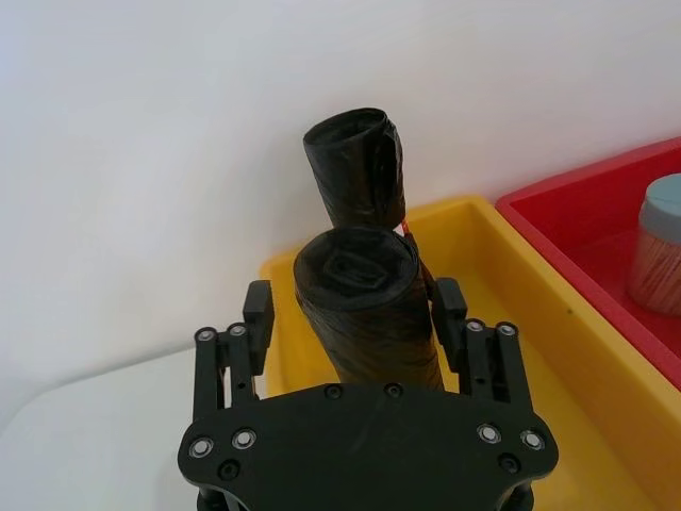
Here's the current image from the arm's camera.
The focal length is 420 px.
[INFO] point (371, 377) distance to camera: 16.7 cm
[INFO] the garbage bag located at (367, 309) distance to camera: 14.9 cm
[INFO] point (39, 193) distance to camera: 28.0 cm
[INFO] the labelled roll located at (356, 160) distance to camera: 23.2 cm
[INFO] point (171, 423) distance to camera: 32.8 cm
[INFO] point (393, 145) distance to camera: 23.2 cm
[INFO] camera-to-point (189, 18) distance: 23.8 cm
